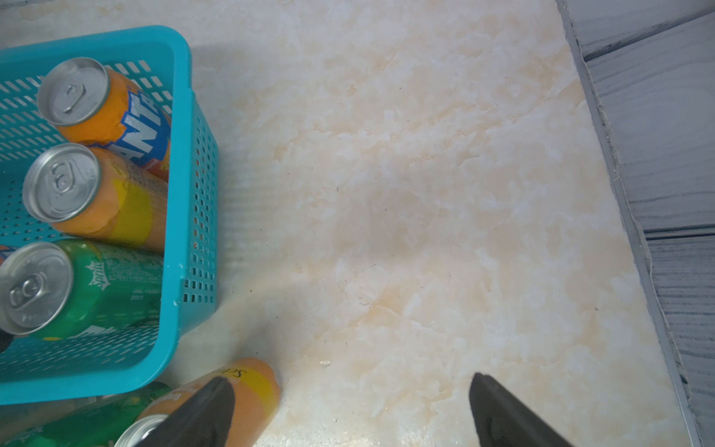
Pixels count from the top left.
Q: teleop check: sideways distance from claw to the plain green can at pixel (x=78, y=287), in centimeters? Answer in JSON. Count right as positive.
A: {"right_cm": -17.6}
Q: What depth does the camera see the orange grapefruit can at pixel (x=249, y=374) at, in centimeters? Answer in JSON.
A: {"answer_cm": 21.1}
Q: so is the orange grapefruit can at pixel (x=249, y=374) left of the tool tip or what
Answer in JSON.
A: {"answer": true}
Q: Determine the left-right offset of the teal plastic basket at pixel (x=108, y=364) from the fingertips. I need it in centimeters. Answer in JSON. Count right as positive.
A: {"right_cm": -16.9}
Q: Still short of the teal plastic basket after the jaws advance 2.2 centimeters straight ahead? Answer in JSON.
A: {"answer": true}
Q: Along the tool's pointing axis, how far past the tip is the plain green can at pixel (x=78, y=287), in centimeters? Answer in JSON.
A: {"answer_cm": 6.4}
